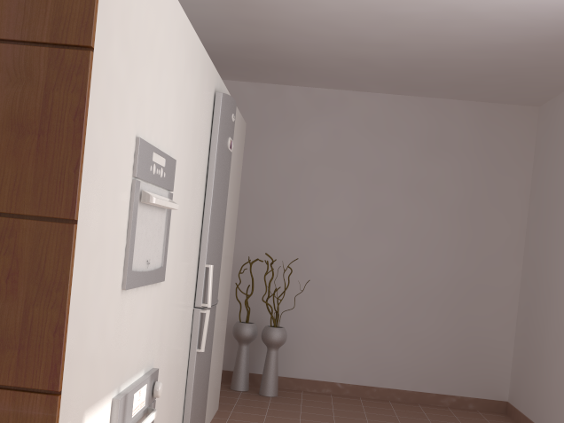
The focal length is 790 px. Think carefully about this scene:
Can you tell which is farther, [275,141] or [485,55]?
[275,141]

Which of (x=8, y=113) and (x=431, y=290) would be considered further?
(x=431, y=290)

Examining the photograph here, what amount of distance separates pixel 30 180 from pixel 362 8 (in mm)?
2888

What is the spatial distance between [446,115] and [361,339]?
1950 mm

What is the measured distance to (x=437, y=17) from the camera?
4349 millimetres

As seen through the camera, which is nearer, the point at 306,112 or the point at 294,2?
the point at 294,2

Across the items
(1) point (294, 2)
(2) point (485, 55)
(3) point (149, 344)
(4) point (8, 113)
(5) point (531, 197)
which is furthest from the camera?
(5) point (531, 197)

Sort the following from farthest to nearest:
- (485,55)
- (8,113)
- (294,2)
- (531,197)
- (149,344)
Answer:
(531,197) → (485,55) → (294,2) → (149,344) → (8,113)

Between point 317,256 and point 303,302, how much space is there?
398mm

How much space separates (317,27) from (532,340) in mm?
2869

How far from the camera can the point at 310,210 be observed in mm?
6504

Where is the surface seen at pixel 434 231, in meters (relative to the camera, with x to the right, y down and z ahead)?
(1.25, 0.17, 6.45)

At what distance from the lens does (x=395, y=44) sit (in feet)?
16.4

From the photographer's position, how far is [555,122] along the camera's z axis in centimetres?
596

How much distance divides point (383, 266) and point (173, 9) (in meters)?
4.11

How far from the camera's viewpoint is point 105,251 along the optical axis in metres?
2.09

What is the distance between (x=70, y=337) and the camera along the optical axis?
6.04ft

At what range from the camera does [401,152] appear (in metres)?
6.49

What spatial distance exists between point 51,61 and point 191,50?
52.1 inches

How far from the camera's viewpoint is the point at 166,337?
3.12 m

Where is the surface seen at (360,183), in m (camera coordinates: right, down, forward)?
(0.64, -0.23, 6.50)

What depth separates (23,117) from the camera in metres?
1.82

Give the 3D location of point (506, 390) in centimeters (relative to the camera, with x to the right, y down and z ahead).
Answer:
(183, 146, 637)
